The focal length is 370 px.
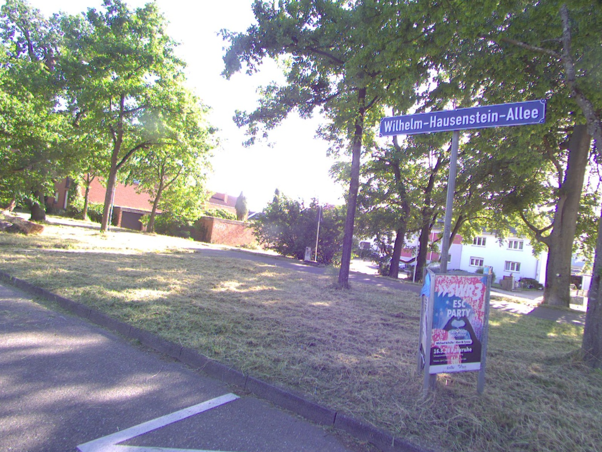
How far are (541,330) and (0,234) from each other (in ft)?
55.1

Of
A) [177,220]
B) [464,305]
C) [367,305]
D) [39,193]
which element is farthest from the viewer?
[177,220]

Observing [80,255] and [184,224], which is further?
[184,224]

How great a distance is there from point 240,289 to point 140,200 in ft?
143

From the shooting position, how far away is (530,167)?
23.7ft

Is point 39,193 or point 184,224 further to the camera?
point 184,224

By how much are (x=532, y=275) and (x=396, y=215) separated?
31477mm

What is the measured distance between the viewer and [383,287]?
12605mm

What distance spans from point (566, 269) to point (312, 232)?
1330cm

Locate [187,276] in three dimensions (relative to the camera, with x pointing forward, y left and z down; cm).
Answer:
(897, 270, 117)

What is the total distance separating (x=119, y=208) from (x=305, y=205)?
24.3 meters

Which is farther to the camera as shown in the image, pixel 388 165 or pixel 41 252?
pixel 388 165

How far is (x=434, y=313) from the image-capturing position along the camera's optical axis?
311 inches

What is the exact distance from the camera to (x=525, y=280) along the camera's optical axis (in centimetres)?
4135

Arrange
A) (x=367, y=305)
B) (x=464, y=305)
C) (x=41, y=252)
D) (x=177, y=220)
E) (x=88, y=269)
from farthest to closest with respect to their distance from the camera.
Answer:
(x=177, y=220)
(x=41, y=252)
(x=88, y=269)
(x=367, y=305)
(x=464, y=305)

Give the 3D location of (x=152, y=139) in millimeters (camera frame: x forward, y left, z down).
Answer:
(17943, 7018, -3924)

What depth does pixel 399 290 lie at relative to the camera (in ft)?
39.8

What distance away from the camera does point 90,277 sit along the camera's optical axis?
24.5ft

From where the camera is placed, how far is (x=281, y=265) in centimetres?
1682

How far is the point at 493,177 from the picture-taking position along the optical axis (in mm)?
20461

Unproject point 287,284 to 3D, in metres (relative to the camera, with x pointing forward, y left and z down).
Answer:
(9.96, 0.36, 1.53)

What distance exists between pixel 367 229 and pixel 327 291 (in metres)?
18.9

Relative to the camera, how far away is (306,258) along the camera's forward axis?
1973 cm
